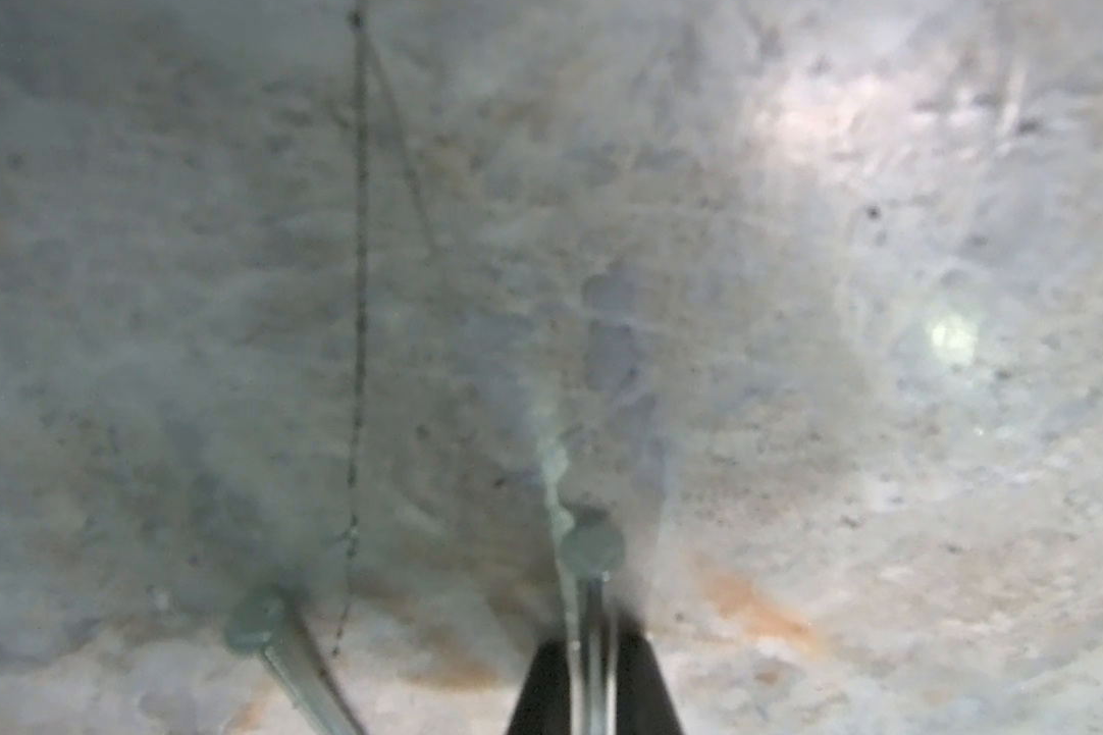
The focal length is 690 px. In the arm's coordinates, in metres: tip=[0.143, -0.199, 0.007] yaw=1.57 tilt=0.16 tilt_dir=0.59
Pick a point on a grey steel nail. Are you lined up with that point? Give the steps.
Grey steel nail: at (586, 561)
Spot straight below the gripper: (592, 663)
Offset right in the image ≈ -0.001 m
Offset up in the image ≈ 0.024 m
Image right, in the arm's axes = (cos(yaw), sin(yaw)) = (cos(1.57), sin(1.57)) = (0.001, 1.000)
Image up, in the arm's axes = (-sin(yaw), cos(yaw)) = (-1.000, 0.001)
Move = offset right * image right + offset up * image up = -0.001 * (0.001, 1.000) + 0.024 * (-1.000, 0.001) = (-0.024, -0.001) m
New position = tip + move = (0.143, -0.199) + (-0.024, -0.001) = (0.119, -0.200) m
Length of the move = sqrt((-0.024)^2 + (-0.001)^2) = 0.024 m
Lined up (within 0.02 m)? 0.024 >= 0.02, so no
